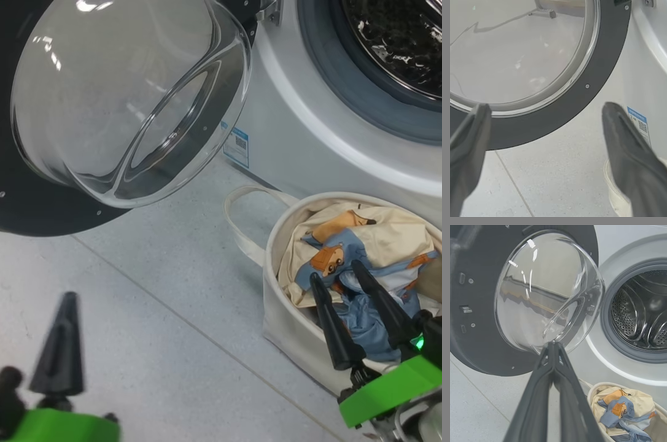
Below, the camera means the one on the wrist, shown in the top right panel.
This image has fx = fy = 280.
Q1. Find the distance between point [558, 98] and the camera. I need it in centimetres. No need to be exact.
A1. 50 cm

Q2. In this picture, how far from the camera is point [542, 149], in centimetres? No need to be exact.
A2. 89 cm

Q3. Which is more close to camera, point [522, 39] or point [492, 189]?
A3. point [522, 39]

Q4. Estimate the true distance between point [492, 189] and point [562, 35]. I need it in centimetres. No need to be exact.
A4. 53 cm

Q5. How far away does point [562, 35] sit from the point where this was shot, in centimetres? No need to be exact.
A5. 44 cm

